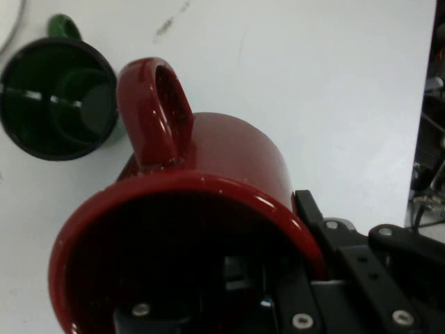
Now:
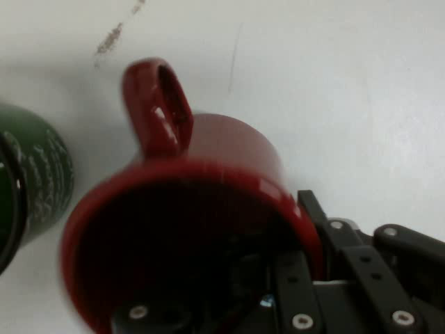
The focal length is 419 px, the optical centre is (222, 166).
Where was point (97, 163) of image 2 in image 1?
hidden
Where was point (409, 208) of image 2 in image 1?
[349, 150]
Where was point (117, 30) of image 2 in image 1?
[170, 21]
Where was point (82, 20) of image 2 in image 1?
[148, 13]
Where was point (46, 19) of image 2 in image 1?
[126, 11]
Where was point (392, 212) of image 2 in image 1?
[338, 153]
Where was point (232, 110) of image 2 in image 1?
[239, 78]
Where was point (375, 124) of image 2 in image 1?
[329, 93]
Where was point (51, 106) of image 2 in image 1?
[124, 66]
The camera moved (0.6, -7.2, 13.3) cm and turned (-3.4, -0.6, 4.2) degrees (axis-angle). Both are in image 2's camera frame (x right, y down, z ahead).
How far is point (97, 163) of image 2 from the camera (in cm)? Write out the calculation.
Same point in image 1: hidden, so can't triangulate
Depth by eye ~ 25.2 cm
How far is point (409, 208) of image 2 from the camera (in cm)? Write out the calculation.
Same point in image 1: (349, 150)
Lens distortion: small
With the camera's turn undone = (349, 150) rotated by (3.4, 0.6, -4.2) degrees = (352, 115)
Parallax in y = 115 - 208 = -93 px
Pixels from centre = 115 - 166 = -51 px
Depth = (focal length * move down - pixels from centre * move ahead) / parallax = (419 * (-7.2) - (-51) * 13.3) / (-93) = (-3016.8 - (-678.3)) / (-93) = -2338.5 / (-93) = 25.1 cm
